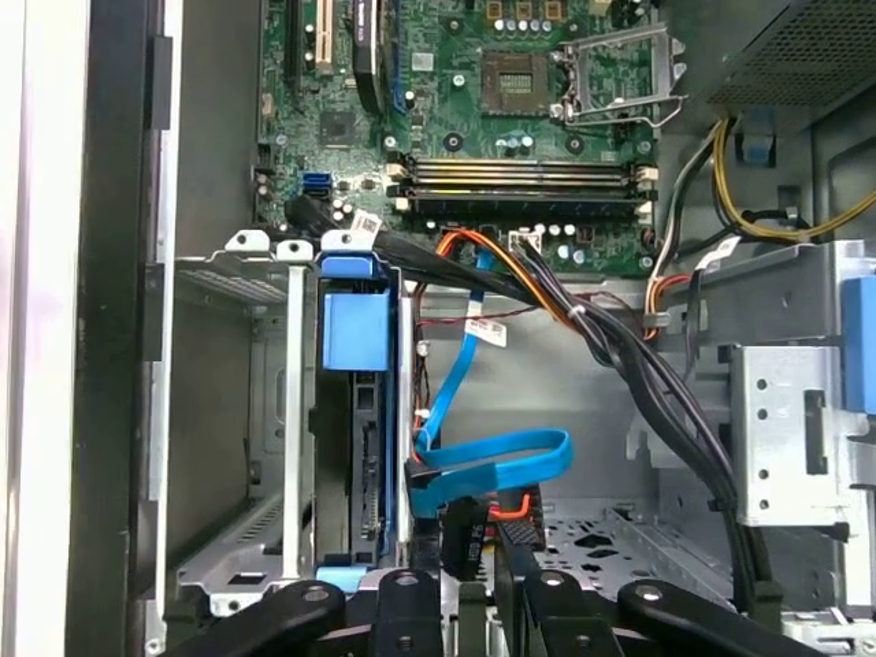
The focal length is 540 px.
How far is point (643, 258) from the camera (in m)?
0.330
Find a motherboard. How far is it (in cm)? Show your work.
Position in the image: (497, 117)
Opposite edges: (260, 116), (654, 140)
Span in the image = sqrt((654 - 260)**2 + (140 - 116)**2) = 395 px
True span ~ 24.3 cm
Distance from the camera = focal length * true span / span in the image = 540 * 24.3 / 395 = 33.2 cm
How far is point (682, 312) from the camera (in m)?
0.287
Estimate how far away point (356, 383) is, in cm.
19.0
